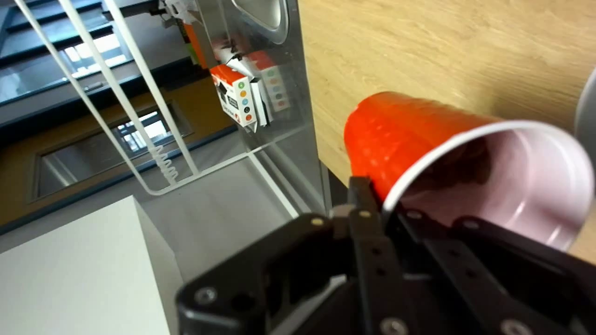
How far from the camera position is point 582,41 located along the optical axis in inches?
9.87

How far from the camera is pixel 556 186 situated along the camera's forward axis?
6.09 inches

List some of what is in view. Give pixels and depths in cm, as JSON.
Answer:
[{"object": "cup", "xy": [400, 130], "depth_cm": 15.8}]

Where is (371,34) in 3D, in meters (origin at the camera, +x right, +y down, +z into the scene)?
(0.092, -0.177, 0.448)

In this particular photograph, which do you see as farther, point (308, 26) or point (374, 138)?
point (308, 26)

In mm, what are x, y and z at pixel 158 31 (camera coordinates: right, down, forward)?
(-1256, -1203, 3002)

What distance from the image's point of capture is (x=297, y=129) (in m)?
0.94

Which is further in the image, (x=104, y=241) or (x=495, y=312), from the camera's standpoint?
(x=104, y=241)

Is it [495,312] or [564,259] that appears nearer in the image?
[495,312]

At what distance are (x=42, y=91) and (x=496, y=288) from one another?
3760 mm

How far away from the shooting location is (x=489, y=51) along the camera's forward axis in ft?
1.04

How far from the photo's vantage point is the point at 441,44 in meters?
0.36

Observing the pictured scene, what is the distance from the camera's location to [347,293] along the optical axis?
8.9 cm

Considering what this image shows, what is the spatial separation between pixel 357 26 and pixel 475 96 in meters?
0.19

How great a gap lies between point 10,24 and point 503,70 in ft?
14.02

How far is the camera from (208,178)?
169.8 cm

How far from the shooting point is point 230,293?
0.09m

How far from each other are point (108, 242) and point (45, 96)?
105.22 inches
